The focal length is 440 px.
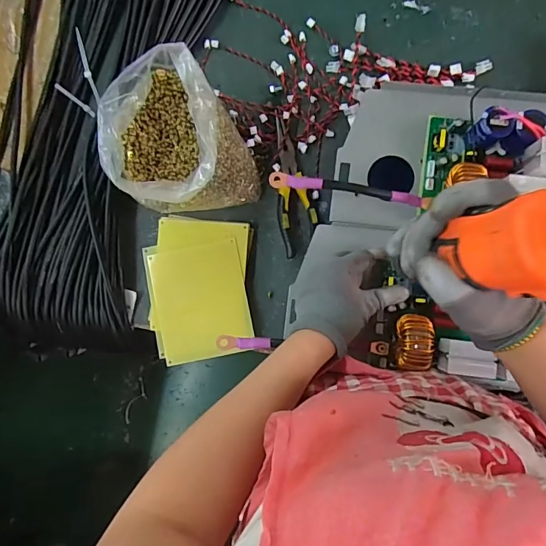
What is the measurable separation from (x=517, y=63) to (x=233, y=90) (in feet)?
1.269

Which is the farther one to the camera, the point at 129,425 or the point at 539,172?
the point at 129,425

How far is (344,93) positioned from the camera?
1.967ft

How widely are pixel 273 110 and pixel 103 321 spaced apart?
38.0 cm

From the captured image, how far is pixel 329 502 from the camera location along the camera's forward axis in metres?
0.196

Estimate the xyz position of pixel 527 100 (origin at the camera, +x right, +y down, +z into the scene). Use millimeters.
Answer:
(290, -197, 498)

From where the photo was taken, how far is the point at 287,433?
23.9cm

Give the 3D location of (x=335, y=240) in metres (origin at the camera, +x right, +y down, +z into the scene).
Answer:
(0.072, -0.037, 0.502)

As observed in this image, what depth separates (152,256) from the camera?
60.3 centimetres

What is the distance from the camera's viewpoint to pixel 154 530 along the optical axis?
28.9 cm

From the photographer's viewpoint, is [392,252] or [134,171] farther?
[134,171]

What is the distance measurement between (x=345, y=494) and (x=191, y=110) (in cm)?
42.1

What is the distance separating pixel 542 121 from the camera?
1.488 ft

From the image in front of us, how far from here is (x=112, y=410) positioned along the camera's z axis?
1.337 meters

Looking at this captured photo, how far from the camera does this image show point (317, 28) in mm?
609

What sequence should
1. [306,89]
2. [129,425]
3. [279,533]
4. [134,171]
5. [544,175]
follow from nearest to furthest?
[279,533] → [544,175] → [134,171] → [306,89] → [129,425]

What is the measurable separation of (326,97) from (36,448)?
1.365 m

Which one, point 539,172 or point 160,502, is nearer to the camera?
point 160,502

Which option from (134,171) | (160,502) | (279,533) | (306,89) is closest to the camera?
(279,533)

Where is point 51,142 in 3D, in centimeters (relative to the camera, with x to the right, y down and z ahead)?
(-31.9, -18.8, 62.7)

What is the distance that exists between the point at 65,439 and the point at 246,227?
1.190m

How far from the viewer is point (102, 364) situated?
1.327 m

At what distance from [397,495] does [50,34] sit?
0.739 meters
